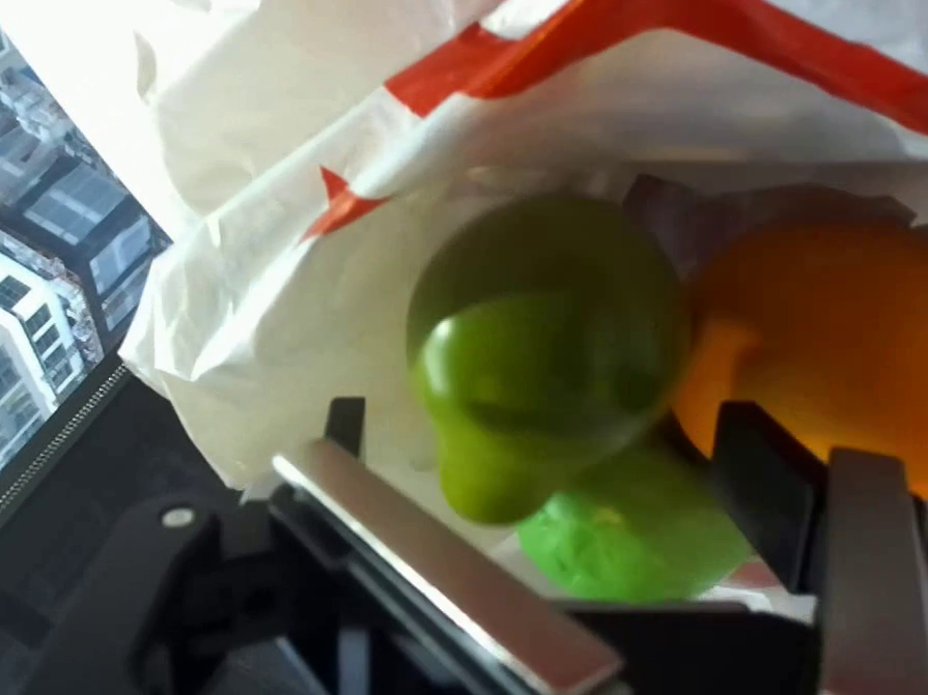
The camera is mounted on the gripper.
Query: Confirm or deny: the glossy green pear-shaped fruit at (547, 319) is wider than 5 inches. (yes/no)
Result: no
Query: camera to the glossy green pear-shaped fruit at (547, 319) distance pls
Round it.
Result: 6 inches
